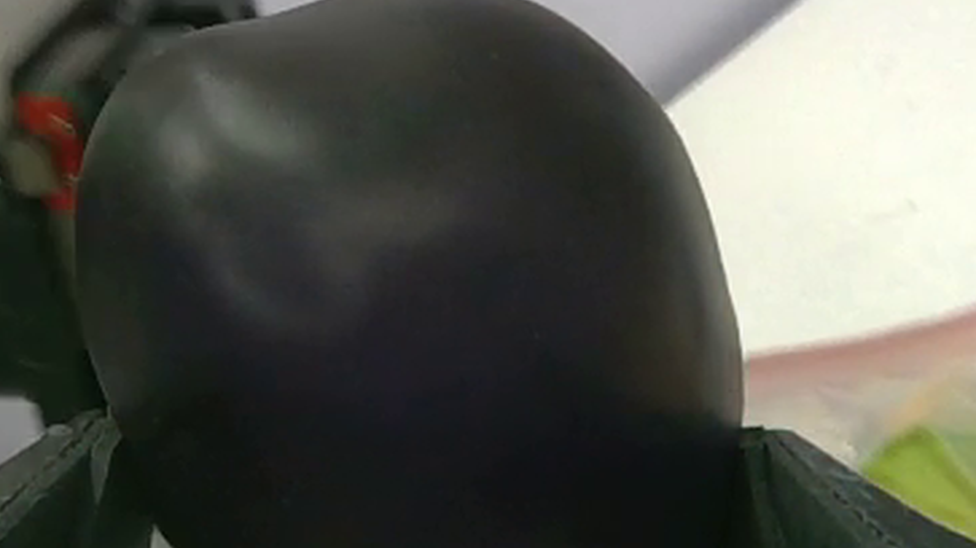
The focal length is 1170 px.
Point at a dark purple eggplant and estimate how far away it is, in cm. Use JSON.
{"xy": [410, 331], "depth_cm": 11.4}
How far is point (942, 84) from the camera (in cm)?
62.1
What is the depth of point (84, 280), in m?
0.131
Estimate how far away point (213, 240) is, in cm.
11.6
